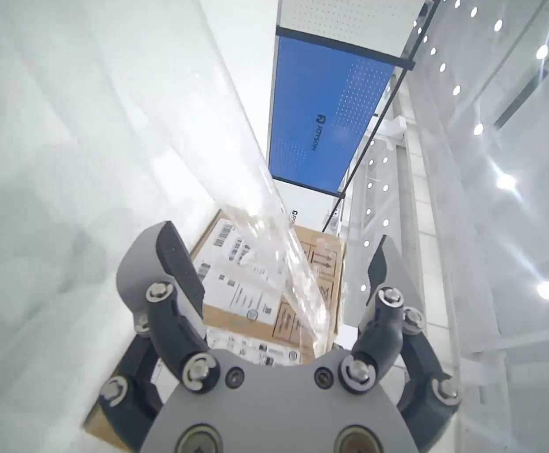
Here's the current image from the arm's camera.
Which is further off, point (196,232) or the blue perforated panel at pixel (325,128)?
the blue perforated panel at pixel (325,128)
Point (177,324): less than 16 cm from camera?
yep
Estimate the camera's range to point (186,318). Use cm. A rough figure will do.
approx. 8 cm
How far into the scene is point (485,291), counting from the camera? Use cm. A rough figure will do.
approx. 390 cm
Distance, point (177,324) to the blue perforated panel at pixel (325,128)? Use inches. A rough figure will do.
approx. 90 in
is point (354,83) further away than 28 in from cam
yep
